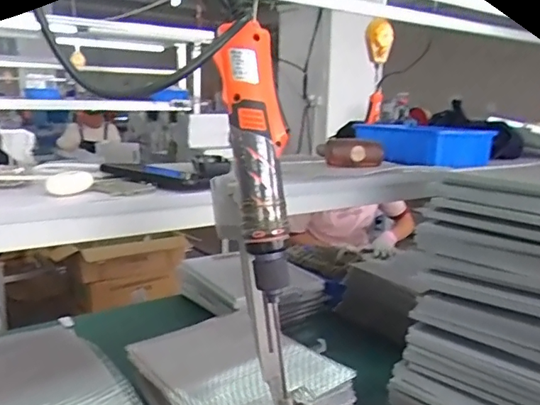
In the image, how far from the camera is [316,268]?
1.52m

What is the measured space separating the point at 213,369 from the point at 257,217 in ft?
2.58

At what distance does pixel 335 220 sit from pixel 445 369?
128.6 cm

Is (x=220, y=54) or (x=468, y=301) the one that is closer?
(x=220, y=54)

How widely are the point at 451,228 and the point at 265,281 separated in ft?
1.31

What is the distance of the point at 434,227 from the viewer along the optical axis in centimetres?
71.9

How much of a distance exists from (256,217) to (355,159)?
0.53 metres

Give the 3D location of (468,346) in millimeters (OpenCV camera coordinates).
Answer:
(276, 200, 714)

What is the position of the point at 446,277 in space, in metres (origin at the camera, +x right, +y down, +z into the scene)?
(0.247, 0.105, 0.718)

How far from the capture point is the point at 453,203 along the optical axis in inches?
27.95

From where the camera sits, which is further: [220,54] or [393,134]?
[393,134]

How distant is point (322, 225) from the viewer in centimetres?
205.6

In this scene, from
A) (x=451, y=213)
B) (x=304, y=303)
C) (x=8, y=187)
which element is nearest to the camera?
(x=8, y=187)

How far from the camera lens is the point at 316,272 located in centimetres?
151.3

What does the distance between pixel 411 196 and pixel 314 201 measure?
20.9cm

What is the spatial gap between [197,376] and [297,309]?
0.34m

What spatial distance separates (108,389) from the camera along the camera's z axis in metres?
0.70

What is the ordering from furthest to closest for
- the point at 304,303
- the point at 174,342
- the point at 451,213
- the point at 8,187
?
the point at 304,303
the point at 174,342
the point at 451,213
the point at 8,187

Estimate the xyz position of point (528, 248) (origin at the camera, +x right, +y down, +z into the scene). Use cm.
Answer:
(31.4, 5.6, 62.4)

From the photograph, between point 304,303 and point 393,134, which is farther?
point 304,303

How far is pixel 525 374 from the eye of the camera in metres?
0.66

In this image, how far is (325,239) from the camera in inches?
82.90

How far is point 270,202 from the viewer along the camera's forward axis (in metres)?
0.39
